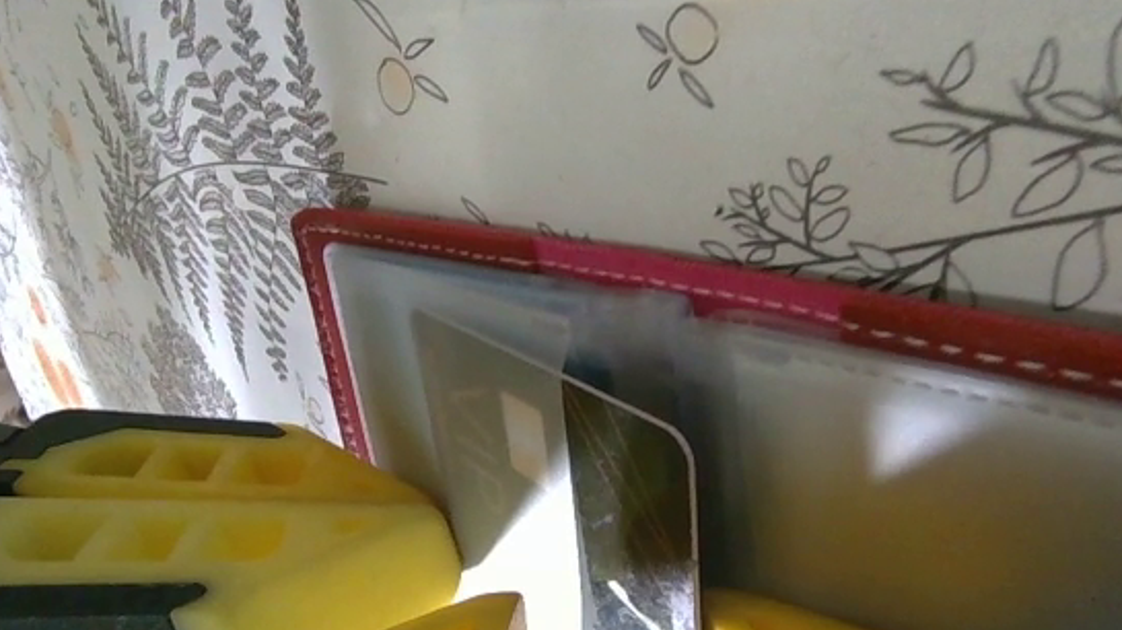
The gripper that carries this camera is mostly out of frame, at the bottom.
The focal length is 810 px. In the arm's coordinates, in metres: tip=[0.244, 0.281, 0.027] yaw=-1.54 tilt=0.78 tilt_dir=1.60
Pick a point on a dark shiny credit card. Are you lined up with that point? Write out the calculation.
Dark shiny credit card: at (637, 519)
Spot straight below the gripper: (626, 616)
Offset right in the picture ~ 0.002 m
Offset up in the picture ~ 0.015 m
Picture right, in the arm's axes = (cos(yaw), sin(yaw)) = (cos(-1.54), sin(-1.54)) = (0.031, -1.000)
Picture up, in the arm's axes = (-sin(yaw), cos(yaw)) = (1.000, 0.031)
Move = offset right * picture right + offset up * picture up = 0.002 * (0.031, -1.000) + 0.015 * (1.000, 0.031) = (0.015, -0.002) m
Target = tip + move = (0.244, 0.281) + (0.015, -0.002) = (0.259, 0.279) m
Distance to move = sqrt(0.015**2 + (-0.002)**2) = 0.015 m
Lined up (within 0.02 m)? 0.015 < 0.02, so yes
